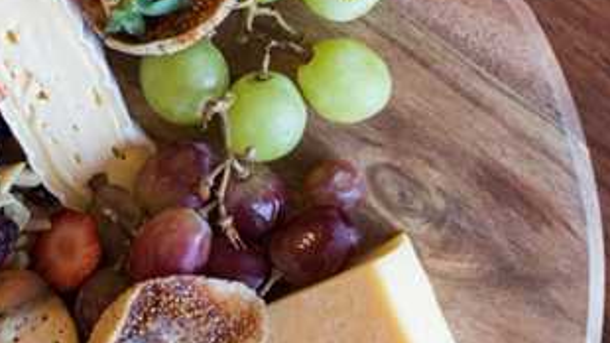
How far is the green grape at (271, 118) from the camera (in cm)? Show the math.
Edge pixels: (265, 73), (265, 163)
Actual size ≈ 2.7 cm
Size in pixels = 163 − 73 = 90 px
Focal length ≈ 1350 px
Distance = focal length × actual size ÷ size in pixels = 1350 × 2.7 ÷ 90 = 40.5 cm
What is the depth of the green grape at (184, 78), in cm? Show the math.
Edge pixels: (138, 79), (231, 79)
Actual size ≈ 2.8 cm
Size in pixels = 231 − 138 = 93 px
Distance = focal length × actual size ÷ size in pixels = 1350 × 2.8 ÷ 93 = 40.6 cm
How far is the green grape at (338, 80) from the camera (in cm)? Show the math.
Edge pixels: (295, 79), (393, 79)
Actual size ≈ 2.9 cm
Size in pixels = 393 − 295 = 98 px
Distance = focal length × actual size ÷ size in pixels = 1350 × 2.9 ÷ 98 = 39.9 cm
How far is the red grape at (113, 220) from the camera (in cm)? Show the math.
Edge pixels: (94, 179), (128, 256)
Actual size ≈ 2.6 cm
Size in pixels = √((128 − 94)² + (256 − 179)²) = 84 px
Distance = focal length × actual size ÷ size in pixels = 1350 × 2.6 ÷ 84 = 41.8 cm
